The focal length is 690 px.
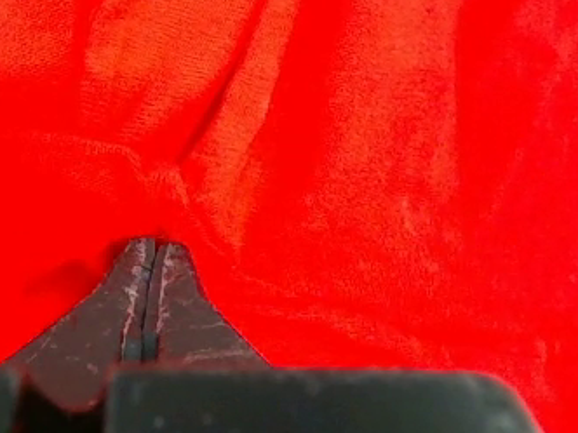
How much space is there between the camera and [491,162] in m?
0.172

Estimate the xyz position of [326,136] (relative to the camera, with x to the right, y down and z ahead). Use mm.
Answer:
(8, -17, 148)

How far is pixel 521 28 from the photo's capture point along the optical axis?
17.0cm

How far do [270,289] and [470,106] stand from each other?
0.215ft

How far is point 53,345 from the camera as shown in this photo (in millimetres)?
87

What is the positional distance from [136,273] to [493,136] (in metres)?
0.096

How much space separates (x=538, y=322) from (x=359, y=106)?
0.241 ft

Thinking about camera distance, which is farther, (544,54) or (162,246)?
(544,54)

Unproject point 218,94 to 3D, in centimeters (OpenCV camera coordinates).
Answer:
(-1.5, -2.6, 14.3)

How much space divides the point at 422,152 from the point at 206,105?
0.167 ft

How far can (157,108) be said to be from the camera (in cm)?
13.6

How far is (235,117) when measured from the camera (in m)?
0.144

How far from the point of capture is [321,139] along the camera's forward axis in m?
0.149

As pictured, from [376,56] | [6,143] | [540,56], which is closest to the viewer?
[6,143]

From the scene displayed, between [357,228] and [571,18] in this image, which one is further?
[571,18]

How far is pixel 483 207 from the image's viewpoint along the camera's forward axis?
0.171m

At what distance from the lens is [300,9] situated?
0.487ft

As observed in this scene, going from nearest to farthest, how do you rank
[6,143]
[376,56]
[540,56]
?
[6,143] < [376,56] < [540,56]

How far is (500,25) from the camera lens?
169 millimetres

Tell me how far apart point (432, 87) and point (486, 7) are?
2.6 centimetres

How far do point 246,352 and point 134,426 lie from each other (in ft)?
0.183

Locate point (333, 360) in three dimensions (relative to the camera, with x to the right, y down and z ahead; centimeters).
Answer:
(0.9, 3.2, 15.8)

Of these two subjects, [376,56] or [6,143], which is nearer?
[6,143]
